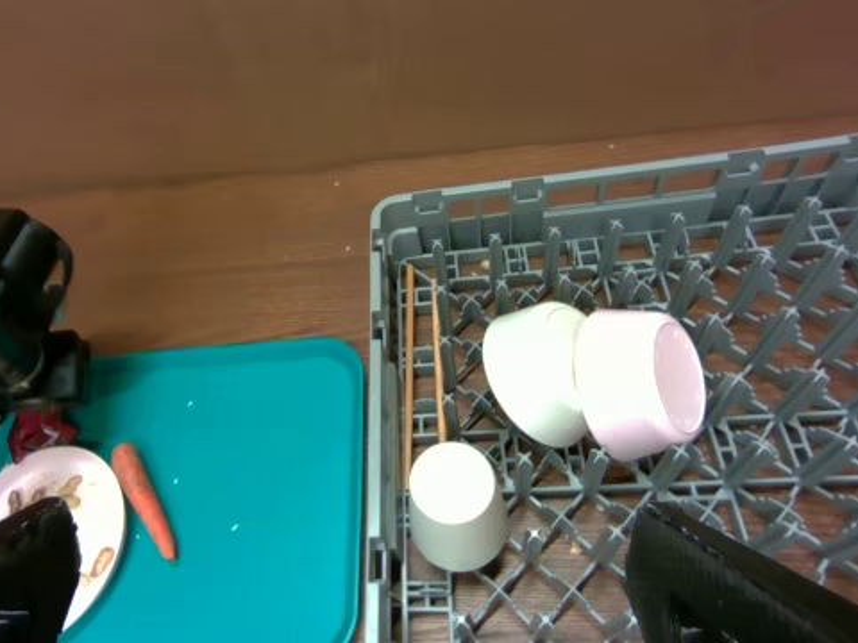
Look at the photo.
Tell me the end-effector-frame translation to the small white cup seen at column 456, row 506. 2.6 inches right; 7.7 inches down; 8.6 inches forward.
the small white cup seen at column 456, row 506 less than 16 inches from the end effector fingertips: Yes.
